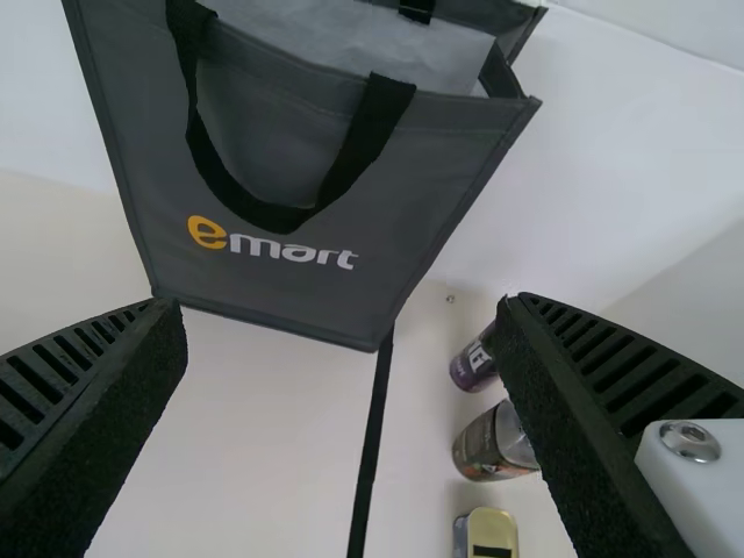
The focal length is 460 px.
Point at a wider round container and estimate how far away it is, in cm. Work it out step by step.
Pixel: (491, 444)
Edges: (476, 418), (503, 479)
Size in pixels = sqrt((503 - 476)^2 + (479 - 418)^2) = 67 px
True size: about 6.8 cm
Distance = focal length * true size / size in pixels = 460 * 6.8 / 67 = 46.7 cm
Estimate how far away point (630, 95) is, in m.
0.407
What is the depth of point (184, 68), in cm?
26.3
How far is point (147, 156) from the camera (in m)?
0.346
